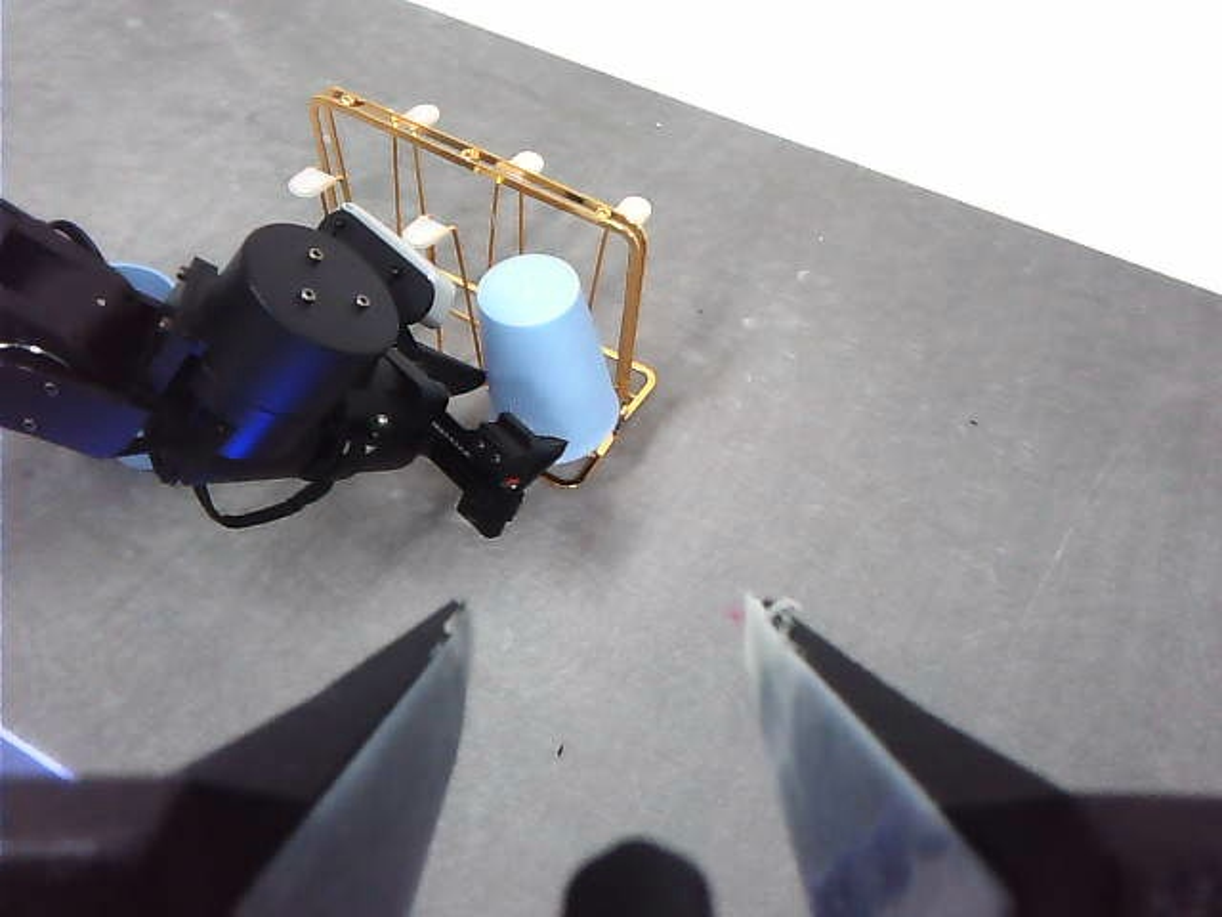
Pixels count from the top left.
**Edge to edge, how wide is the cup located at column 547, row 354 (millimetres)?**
68 millimetres

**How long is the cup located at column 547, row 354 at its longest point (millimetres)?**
128 millimetres

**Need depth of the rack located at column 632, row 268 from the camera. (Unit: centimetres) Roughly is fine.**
49 centimetres

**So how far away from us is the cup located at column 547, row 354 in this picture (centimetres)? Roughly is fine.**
46 centimetres

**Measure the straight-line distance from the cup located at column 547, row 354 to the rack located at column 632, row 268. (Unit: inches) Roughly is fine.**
3 inches

